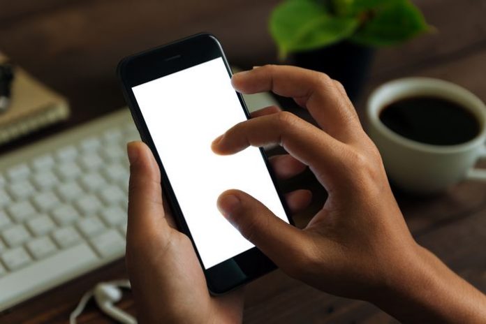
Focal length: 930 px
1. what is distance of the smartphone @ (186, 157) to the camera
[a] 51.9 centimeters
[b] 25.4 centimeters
[a] 51.9 centimeters
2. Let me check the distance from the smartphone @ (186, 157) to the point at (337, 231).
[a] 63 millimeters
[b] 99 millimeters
[b] 99 millimeters
